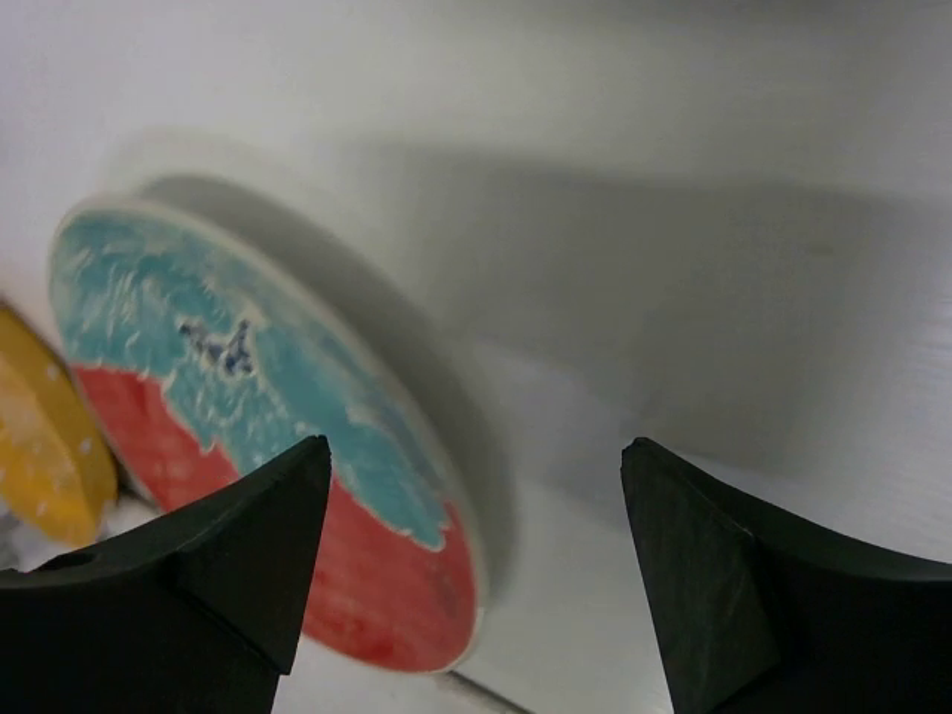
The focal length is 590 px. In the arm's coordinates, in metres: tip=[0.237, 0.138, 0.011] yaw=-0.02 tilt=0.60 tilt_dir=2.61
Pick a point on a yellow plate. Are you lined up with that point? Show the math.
Yellow plate: at (57, 472)
Where the gripper would land if lowered vertically: (519, 401)
Gap right in the image ≈ -0.313 m
Gap up in the image ≈ -0.158 m
Image right, in the arm's axes = (cos(yaw), sin(yaw)) = (cos(-0.02), sin(-0.02)) = (1.000, -0.020)
Image up, in the arm's axes = (-sin(yaw), cos(yaw)) = (0.020, 1.000)
Move = gap right × image right + gap up × image up = -0.313 × (1.000, -0.020) + (-0.158) × (0.020, 1.000) = (-0.316, -0.152) m
Target = tip + move = (0.237, 0.138) + (-0.316, -0.152) = (-0.079, -0.014) m
Length of the move = √((-0.316)² + (-0.152)²) = 0.351 m
Lined up (within 0.02 m)? 0.351 ≥ 0.02, so no
